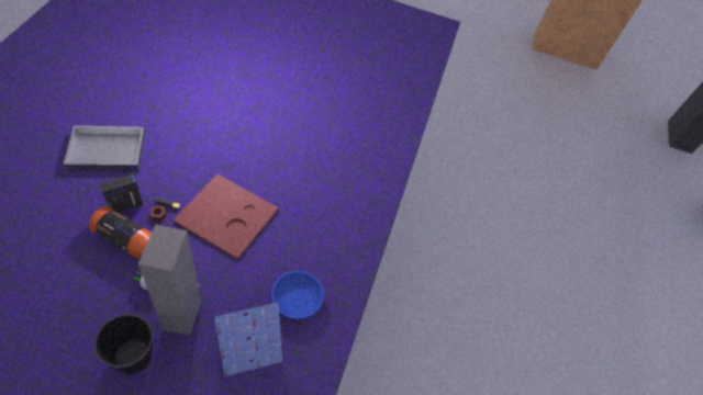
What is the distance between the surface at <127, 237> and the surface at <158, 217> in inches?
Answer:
3
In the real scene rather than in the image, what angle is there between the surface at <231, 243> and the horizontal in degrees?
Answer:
0
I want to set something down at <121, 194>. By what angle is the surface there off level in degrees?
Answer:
90
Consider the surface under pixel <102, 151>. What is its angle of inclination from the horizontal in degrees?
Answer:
0
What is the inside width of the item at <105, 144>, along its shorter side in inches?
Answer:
4
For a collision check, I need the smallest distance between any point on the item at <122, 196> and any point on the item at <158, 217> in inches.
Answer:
1
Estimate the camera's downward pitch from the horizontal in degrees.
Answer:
54
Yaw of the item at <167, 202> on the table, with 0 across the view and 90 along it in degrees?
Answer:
14
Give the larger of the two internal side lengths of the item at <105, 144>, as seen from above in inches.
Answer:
5
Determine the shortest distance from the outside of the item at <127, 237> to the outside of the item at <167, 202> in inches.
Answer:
3
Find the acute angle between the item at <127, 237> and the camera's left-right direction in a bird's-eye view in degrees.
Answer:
29
